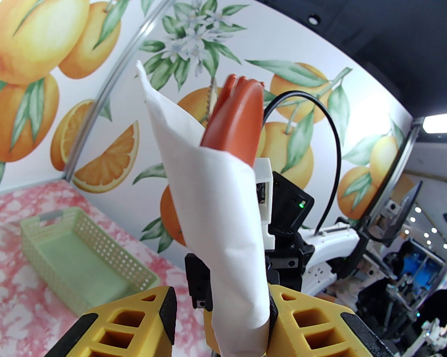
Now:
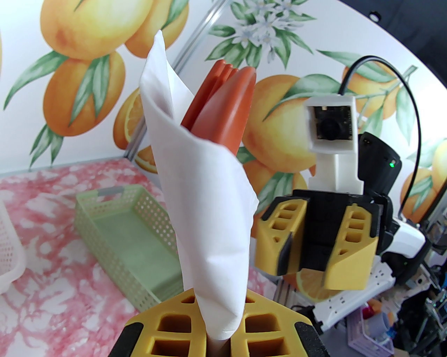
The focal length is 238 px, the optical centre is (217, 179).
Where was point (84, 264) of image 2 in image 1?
[36, 289]
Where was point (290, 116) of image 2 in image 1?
hidden
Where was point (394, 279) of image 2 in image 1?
[334, 275]
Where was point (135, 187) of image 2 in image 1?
[73, 209]
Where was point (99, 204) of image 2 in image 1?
[42, 229]
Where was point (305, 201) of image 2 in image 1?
moved
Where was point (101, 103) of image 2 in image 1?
[37, 127]
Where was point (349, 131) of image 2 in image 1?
moved
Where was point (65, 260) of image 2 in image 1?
[19, 286]
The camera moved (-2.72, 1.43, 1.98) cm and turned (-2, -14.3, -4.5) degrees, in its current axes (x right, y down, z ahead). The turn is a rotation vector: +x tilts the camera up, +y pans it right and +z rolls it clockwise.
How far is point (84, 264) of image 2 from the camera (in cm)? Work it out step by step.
In image 1: (36, 289)
Lens distortion: too large to triangulate
Depth by eye: about 38.6 cm
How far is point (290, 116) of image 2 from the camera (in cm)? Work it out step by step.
In image 1: hidden, so can't triangulate
Depth by eye: about 66.9 cm
